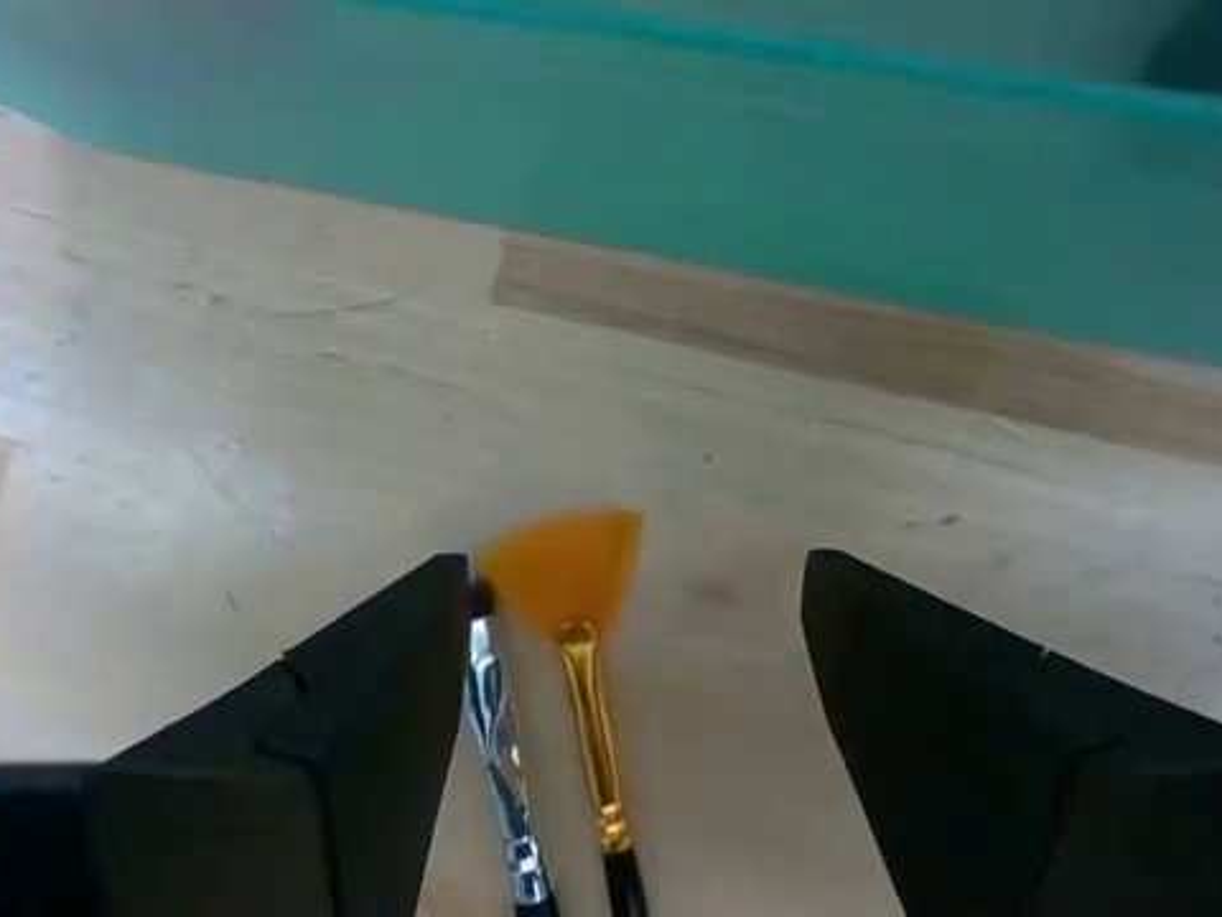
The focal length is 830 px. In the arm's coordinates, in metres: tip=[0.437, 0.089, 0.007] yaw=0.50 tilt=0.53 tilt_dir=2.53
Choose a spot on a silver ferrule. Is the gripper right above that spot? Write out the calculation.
Silver ferrule: pixel (500, 739)
Going straight down, the gripper lands at: (674, 586)
Offset right in the image ≈ -0.026 m
Offset up in the image ≈ -0.023 m
Image right, in the arm's axes = (cos(yaw), sin(yaw)) = (cos(0.50), sin(0.50)) = (0.878, 0.479)
Image up, in the arm's axes = (-sin(yaw), cos(yaw)) = (-0.479, 0.878)
Move = offset right · image right + offset up · image up = -0.026 · (0.878, 0.479) + (-0.023) · (-0.479, 0.878) = (-0.012, -0.033) m
Target = tip + move = (0.437, 0.089) + (-0.012, -0.033) = (0.425, 0.056) m
Distance to move = √((-0.012)² + (-0.033)²) = 0.035 m
Lined up (within 0.02 m)? 0.035 ≥ 0.02, so no
